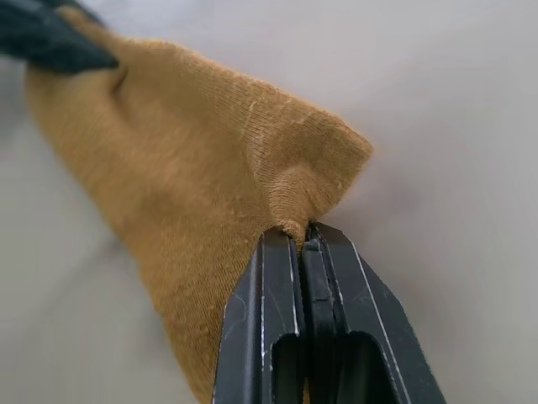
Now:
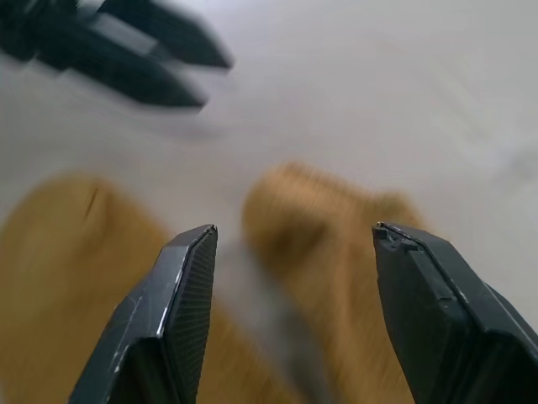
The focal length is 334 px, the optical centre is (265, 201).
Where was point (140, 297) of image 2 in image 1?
on the gripper
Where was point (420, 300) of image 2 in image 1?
on the gripper
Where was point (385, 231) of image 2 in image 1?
on the gripper
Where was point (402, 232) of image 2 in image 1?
on the gripper
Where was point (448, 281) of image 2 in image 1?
on the gripper
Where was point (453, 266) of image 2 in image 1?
on the gripper
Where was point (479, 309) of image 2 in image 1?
on the gripper
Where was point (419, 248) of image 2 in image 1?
on the gripper
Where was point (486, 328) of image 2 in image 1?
on the gripper
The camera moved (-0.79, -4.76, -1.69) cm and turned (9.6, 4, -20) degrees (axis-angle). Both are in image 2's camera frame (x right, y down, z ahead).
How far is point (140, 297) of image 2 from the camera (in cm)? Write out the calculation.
Match in image 1: it moves with the camera, so can't triangulate
Estimated depth: about 6.6 cm
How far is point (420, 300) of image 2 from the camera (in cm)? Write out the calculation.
Match in image 1: it moves with the camera, so can't triangulate
Estimated depth: about 7.0 cm
